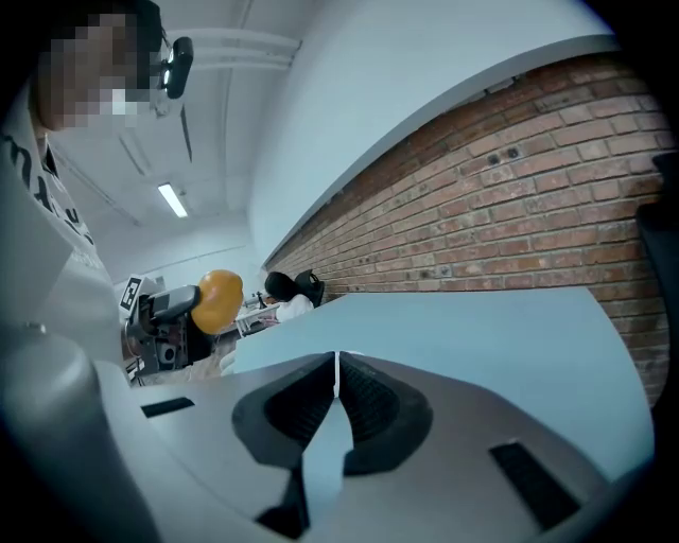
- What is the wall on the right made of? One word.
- Brick
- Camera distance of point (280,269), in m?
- ~2.78 m
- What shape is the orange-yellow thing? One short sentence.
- It is rounded, like a ball or balloon.
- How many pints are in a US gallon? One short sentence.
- There are 8 pints in a US gallon.
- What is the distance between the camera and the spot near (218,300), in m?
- ~0.18 m
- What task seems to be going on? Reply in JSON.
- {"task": "unclear; a gripper is held over a mostly bare table"}
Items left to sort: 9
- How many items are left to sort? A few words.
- 9 items
